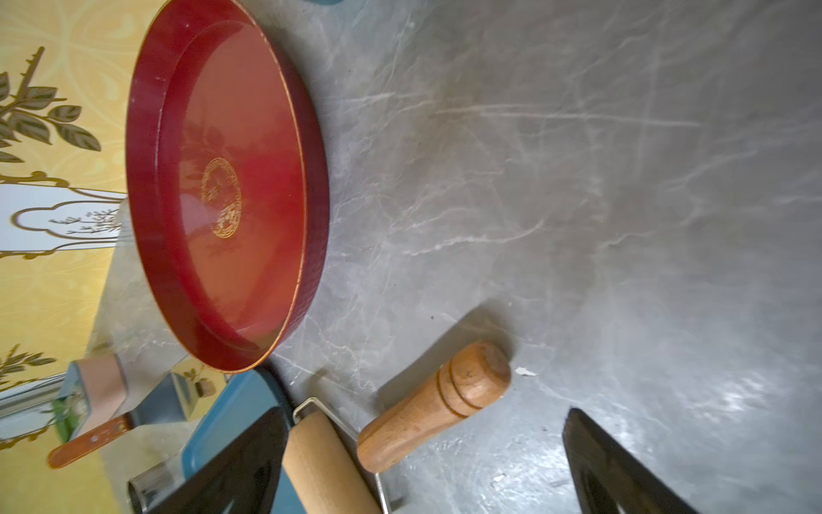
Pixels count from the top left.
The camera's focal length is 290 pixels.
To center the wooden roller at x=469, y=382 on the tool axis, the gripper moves 24 millimetres right and 29 millimetres down.
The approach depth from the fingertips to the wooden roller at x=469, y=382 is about 42 millimetres.
